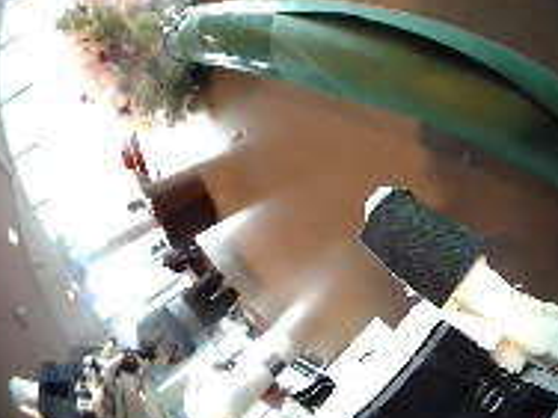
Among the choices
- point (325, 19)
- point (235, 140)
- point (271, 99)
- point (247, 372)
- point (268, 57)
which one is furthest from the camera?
point (247, 372)

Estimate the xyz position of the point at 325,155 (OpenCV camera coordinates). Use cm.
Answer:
(3.1, -3.7, 15.1)

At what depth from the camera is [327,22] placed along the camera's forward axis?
0.057m

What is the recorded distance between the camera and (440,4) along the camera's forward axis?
55 millimetres

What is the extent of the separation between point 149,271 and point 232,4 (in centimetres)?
318.4

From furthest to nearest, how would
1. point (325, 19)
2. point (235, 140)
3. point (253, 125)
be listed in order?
point (235, 140)
point (253, 125)
point (325, 19)

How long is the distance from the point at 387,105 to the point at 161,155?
55.7cm

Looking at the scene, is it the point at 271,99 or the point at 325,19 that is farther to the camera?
the point at 271,99

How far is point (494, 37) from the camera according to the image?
45 mm

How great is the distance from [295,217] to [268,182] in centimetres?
4.4

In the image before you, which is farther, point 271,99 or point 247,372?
point 247,372

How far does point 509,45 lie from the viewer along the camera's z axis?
42 millimetres

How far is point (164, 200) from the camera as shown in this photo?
0.341 metres

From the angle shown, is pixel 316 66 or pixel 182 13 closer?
pixel 316 66

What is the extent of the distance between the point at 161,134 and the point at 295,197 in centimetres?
38.9

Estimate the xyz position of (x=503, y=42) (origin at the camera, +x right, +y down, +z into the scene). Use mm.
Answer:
(85, -67, 44)

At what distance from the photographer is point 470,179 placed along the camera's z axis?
3.29 inches

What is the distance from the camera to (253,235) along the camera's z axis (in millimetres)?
314

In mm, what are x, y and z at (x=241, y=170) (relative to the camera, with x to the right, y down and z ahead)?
(-42, -42, 251)

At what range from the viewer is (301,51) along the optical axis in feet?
0.226

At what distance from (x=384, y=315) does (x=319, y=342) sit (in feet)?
0.702

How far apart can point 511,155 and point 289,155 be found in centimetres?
15.3

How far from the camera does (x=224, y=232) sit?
40.5 cm
